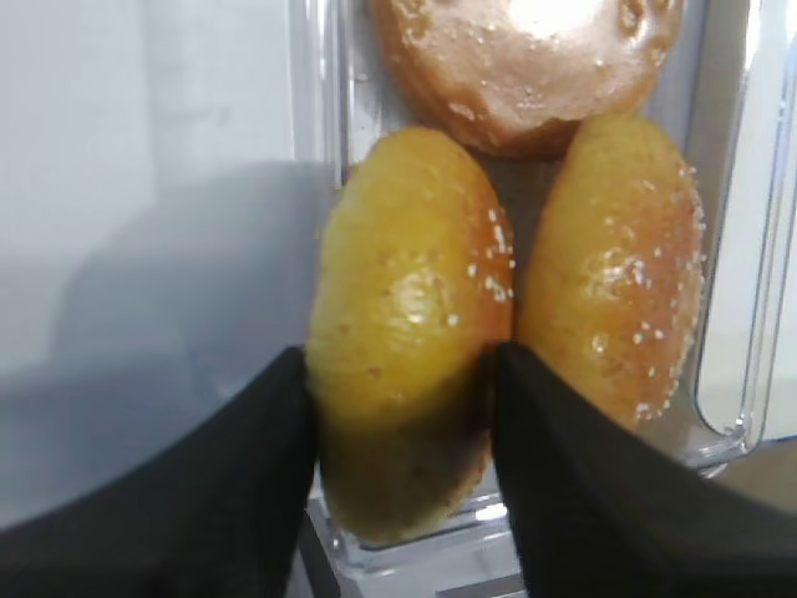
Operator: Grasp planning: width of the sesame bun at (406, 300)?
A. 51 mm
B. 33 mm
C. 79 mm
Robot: B
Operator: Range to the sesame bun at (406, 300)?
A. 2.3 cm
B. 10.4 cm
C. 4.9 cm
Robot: B
